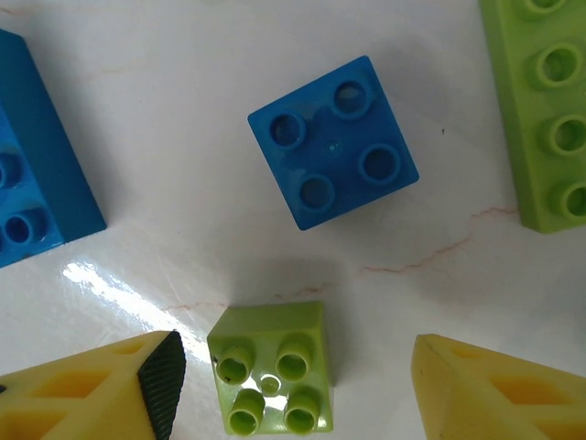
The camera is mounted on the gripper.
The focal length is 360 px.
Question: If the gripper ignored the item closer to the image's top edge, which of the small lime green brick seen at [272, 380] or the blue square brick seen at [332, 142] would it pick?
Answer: the small lime green brick

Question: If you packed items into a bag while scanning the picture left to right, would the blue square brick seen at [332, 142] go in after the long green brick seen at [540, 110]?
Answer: no

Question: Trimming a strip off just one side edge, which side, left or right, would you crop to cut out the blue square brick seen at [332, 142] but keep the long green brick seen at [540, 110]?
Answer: left

